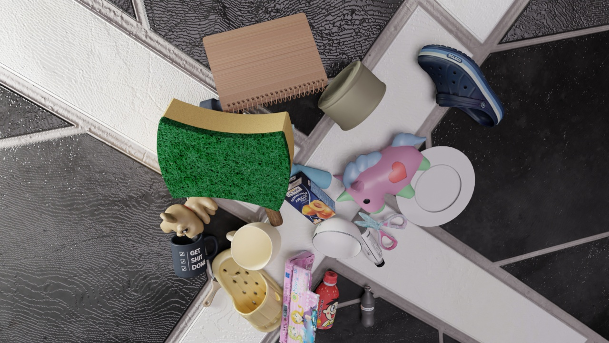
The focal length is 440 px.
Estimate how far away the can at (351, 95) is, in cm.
89.6
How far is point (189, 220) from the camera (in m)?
0.874
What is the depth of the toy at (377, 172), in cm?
97.6
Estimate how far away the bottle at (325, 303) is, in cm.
107.1
